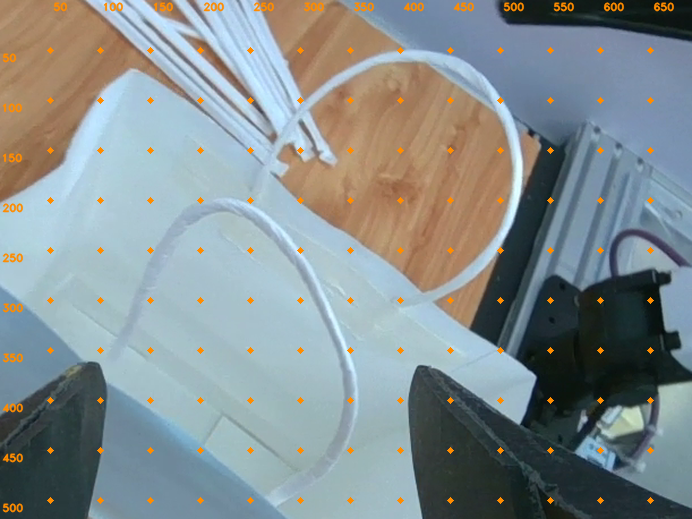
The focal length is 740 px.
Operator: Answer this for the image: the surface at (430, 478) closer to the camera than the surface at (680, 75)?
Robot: yes
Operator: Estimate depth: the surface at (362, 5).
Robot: 31.7 inches
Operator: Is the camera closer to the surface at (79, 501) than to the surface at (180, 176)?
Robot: yes
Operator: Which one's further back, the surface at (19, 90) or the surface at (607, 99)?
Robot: the surface at (607, 99)
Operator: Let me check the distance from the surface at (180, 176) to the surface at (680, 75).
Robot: 24.6 inches
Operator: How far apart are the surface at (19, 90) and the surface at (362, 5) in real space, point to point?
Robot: 15.5 inches
